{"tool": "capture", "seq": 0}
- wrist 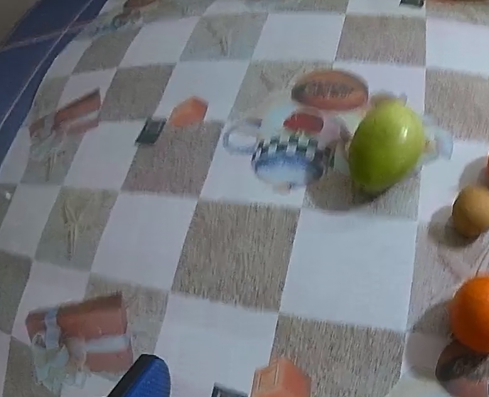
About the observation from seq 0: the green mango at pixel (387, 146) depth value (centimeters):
19
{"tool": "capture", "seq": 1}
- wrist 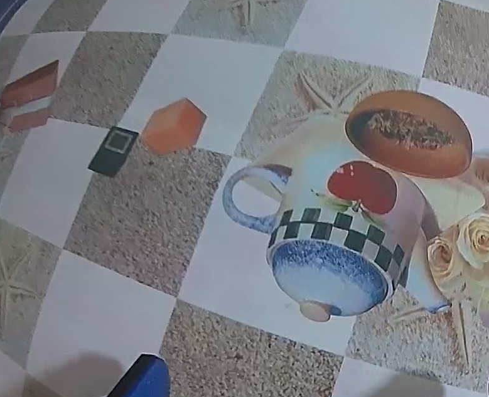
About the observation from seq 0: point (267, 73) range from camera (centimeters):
29
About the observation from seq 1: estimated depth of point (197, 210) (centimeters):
15
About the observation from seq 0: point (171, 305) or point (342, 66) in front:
point (171, 305)
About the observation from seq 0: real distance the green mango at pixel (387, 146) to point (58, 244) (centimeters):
24
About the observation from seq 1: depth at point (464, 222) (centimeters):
13
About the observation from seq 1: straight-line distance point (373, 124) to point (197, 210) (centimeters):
8
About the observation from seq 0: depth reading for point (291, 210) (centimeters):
22
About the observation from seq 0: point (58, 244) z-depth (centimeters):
27
